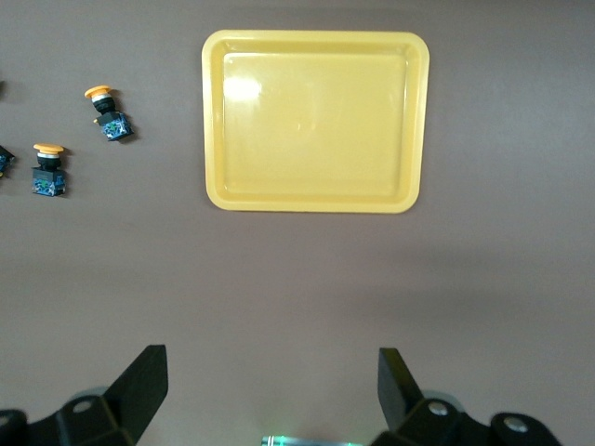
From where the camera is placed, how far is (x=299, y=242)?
23.70 inches

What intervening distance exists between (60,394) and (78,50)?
609 mm

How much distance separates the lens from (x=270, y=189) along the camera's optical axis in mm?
590

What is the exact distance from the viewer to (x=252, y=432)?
0.67 metres

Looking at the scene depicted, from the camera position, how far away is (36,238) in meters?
0.61

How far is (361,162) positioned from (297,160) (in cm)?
10.3

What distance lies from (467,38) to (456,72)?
49mm

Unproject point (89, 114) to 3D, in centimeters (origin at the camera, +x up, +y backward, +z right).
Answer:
(17.7, -57.4, -33.8)

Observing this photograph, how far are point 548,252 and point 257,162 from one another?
507mm

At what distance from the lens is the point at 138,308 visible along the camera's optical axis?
632 mm

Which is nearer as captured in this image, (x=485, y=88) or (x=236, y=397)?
(x=485, y=88)

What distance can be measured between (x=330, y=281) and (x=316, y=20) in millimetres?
411

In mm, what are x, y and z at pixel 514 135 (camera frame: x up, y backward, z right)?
(141, -562, 338)

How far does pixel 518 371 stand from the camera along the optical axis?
634 mm

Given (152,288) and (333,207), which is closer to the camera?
(333,207)

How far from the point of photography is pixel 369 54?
54.6 centimetres

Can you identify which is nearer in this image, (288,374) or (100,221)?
(100,221)

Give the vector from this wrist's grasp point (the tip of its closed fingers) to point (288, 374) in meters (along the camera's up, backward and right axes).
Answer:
(-0.212, -0.483, -0.009)

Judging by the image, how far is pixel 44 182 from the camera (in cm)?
56.7

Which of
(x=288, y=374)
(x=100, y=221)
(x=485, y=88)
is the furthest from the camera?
(x=288, y=374)

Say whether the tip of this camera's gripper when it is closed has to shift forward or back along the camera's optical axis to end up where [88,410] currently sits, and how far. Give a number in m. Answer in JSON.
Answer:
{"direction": "back", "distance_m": 0.060}

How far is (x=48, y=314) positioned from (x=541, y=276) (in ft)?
2.83

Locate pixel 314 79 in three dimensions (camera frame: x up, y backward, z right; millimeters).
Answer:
(224, -554, 23)

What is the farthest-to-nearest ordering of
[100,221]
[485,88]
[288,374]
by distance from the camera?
[288,374], [100,221], [485,88]

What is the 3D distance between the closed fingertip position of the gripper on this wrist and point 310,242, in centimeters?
44.0

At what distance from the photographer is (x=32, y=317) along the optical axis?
63.9 centimetres

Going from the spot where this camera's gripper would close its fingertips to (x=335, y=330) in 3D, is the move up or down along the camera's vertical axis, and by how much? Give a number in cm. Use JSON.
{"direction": "down", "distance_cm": 12.5}
